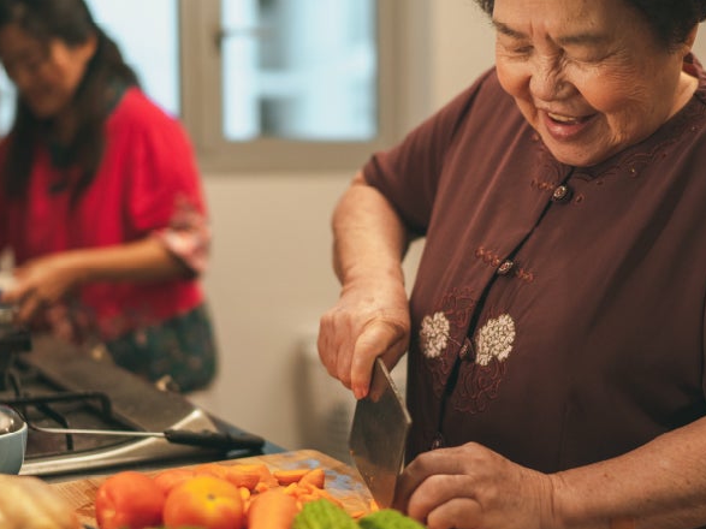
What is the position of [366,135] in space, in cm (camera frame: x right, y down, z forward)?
(4, -43, 370)

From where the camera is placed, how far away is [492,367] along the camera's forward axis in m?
1.17

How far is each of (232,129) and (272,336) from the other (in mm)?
657

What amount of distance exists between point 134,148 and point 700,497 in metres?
1.68

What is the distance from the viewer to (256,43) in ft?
11.4

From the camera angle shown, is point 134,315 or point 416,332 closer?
point 416,332

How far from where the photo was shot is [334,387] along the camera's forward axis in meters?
3.35

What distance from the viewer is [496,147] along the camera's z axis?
1.35 meters

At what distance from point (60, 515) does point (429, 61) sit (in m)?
2.84

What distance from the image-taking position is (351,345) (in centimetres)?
121

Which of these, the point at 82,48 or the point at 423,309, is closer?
the point at 423,309

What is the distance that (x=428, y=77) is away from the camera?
352 centimetres

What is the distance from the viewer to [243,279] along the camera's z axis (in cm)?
342

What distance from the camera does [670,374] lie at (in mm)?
1080

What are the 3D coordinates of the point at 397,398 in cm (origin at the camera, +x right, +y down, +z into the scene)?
(4, 13, 108)

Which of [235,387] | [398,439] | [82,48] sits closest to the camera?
[398,439]

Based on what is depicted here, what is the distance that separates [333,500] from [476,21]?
2638 mm

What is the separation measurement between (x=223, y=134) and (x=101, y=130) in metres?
1.00

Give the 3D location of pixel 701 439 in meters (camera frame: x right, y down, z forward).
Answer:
(0.32, 0.16, 1.01)

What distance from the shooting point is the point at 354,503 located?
1127 mm

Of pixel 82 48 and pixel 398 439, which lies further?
pixel 82 48

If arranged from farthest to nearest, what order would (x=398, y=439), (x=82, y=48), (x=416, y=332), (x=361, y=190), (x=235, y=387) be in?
1. (x=235, y=387)
2. (x=82, y=48)
3. (x=361, y=190)
4. (x=416, y=332)
5. (x=398, y=439)

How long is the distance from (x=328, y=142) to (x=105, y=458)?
2428 millimetres
